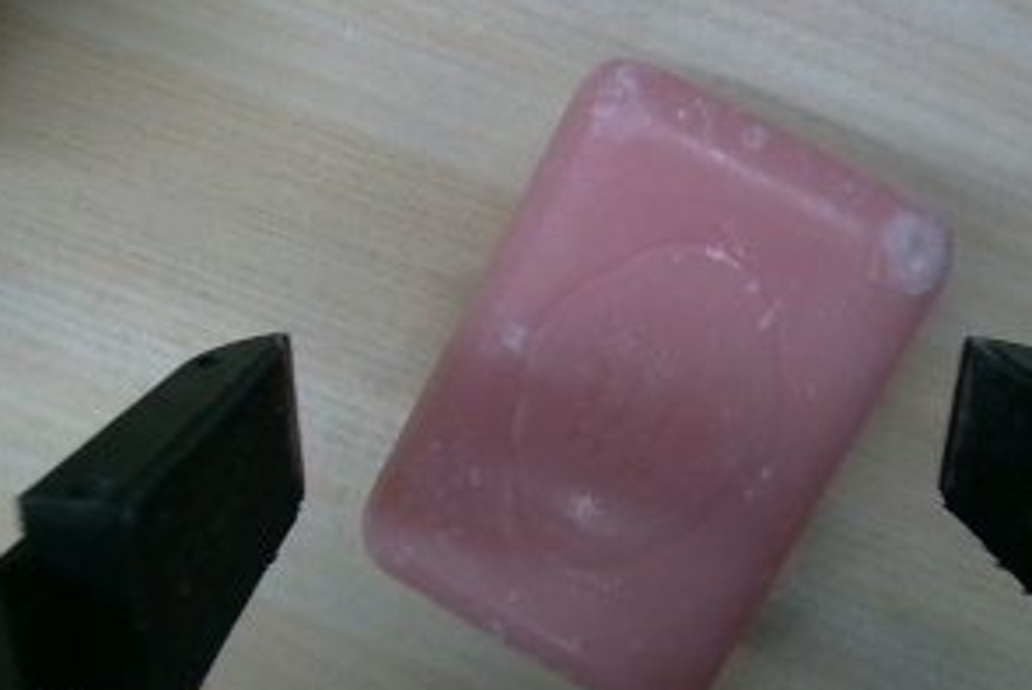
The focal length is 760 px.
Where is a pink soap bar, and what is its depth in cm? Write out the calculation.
Pixel: (715, 278)
Edges: (507, 638), (788, 137)
Size in the image = sqrt((788 - 507)^2 + (638 - 137)^2) = 574 px
True size: about 7.5 cm
Distance from the camera = focal length * true size / size in the image = 760 * 7.5 / 574 = 9.9 cm
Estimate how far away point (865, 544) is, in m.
0.125
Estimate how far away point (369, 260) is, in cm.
13.0
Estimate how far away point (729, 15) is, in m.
0.121
